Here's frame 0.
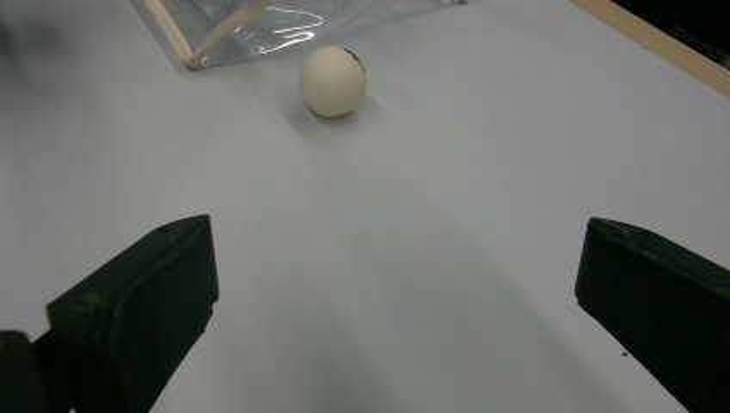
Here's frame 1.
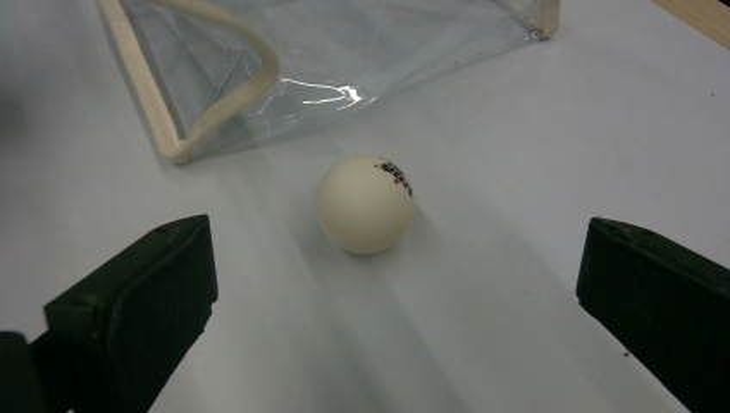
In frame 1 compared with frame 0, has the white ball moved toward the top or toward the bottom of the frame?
Toward the bottom.

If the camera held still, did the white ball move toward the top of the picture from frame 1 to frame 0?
Yes.

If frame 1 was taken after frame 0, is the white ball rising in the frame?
No.

